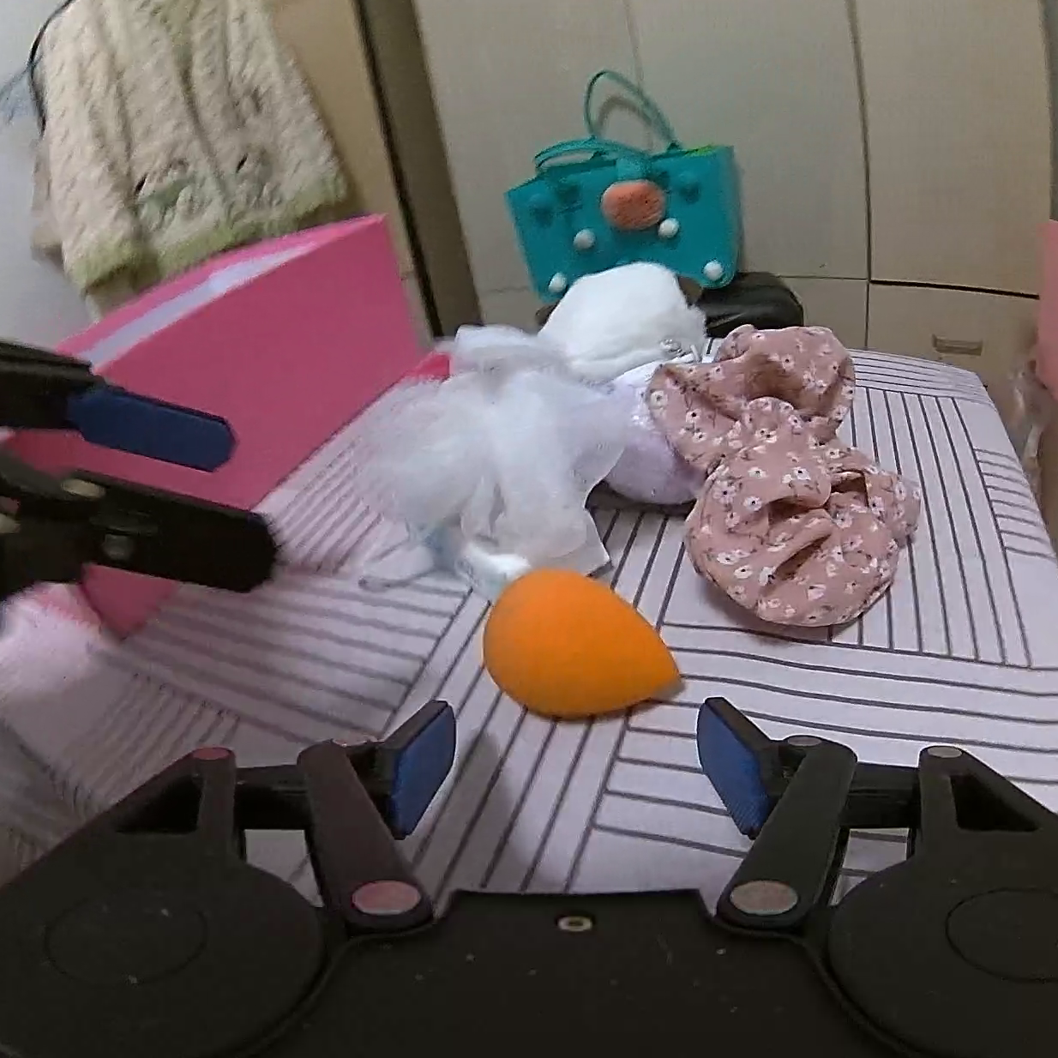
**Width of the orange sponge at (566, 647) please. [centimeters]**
4.6 cm.

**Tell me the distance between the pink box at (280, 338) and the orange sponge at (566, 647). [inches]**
9.9 in.

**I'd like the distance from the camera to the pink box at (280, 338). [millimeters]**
300 mm.

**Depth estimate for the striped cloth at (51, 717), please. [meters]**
0.202 m.

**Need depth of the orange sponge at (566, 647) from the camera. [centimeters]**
16.3 cm.

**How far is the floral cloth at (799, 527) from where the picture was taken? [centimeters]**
17.6 cm.

